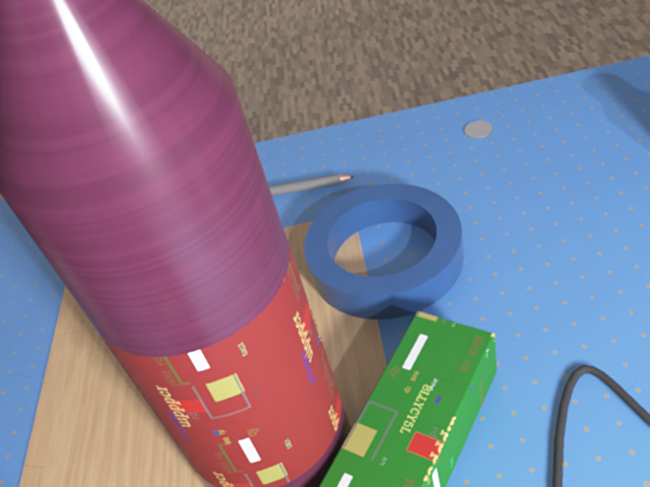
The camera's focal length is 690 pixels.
Input: What depth would a depth sensor at the camera report for the pen at pixel column 309, row 184?
Output: 55.7 cm from the camera.
Input: what is distance of the coin at pixel column 478, row 130 to the camera
Output: Roughly 57.0 cm from the viewpoint.
Input: Which is nearer to us in this shot, the point at column 200, row 223 or the point at column 485, row 89?
Output: Looks like the point at column 200, row 223.
Input: Is the point at column 354, row 461 less than 69 cm out from the lens? (Y/N)
Output: Y
